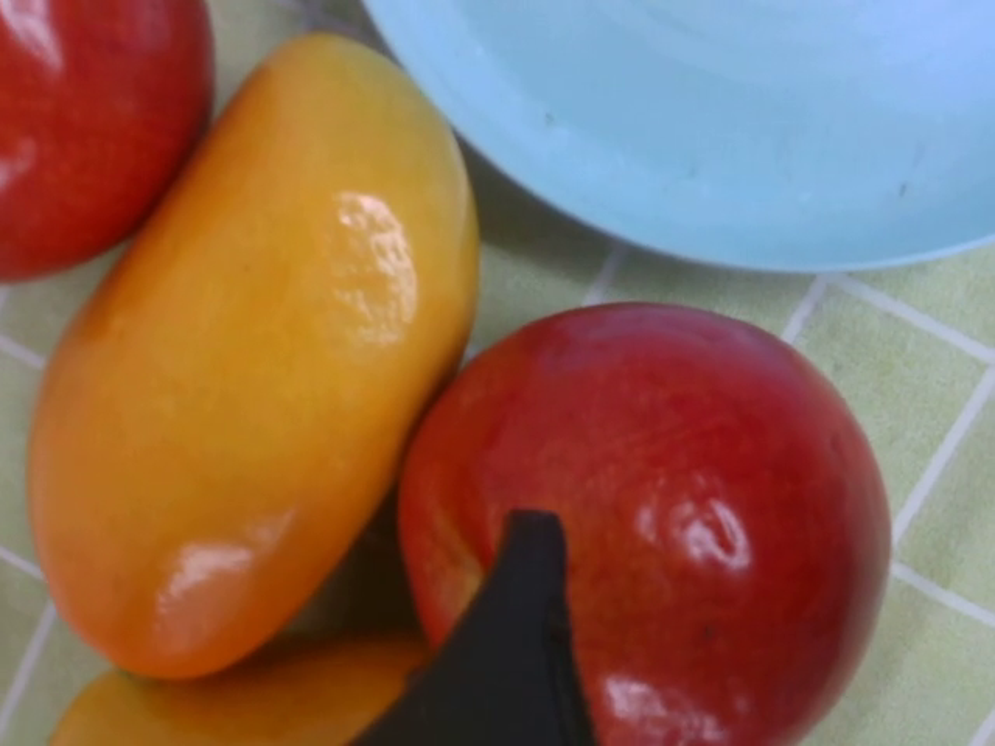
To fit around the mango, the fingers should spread 6 cm.
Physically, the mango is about 11 cm in length.
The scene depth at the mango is 15 cm.
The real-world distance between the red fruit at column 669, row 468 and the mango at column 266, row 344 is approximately 7 cm.
